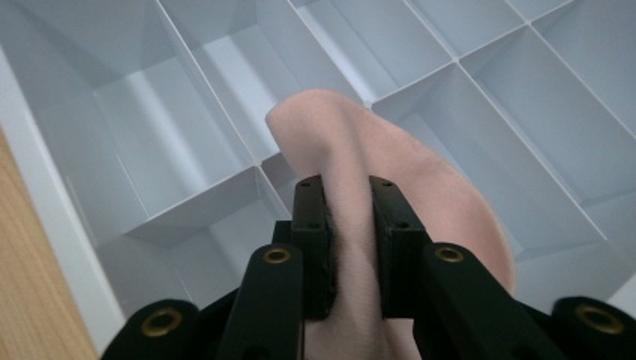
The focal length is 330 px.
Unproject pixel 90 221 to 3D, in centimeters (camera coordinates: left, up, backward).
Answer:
(7.2, -1.3, -10.2)

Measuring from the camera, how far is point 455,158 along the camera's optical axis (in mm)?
208

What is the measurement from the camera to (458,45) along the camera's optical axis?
233 millimetres

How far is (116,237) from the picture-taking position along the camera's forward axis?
0.114 metres

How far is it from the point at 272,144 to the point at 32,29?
4.82 inches

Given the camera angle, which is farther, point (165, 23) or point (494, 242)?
point (165, 23)

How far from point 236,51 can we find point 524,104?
19.3cm

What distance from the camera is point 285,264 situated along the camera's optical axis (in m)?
0.064

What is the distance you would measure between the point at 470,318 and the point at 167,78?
210 millimetres

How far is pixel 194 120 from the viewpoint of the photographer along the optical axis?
19.6 cm

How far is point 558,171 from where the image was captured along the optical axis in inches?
8.43

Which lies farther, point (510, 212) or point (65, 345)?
point (510, 212)

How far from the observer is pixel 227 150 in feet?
0.631

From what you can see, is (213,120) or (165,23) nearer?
(165,23)

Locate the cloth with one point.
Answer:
(353, 171)

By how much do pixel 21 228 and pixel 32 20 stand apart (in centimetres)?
10.2

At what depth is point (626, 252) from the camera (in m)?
0.130

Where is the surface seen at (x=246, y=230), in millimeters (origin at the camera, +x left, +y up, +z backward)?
(39, -28, -179)
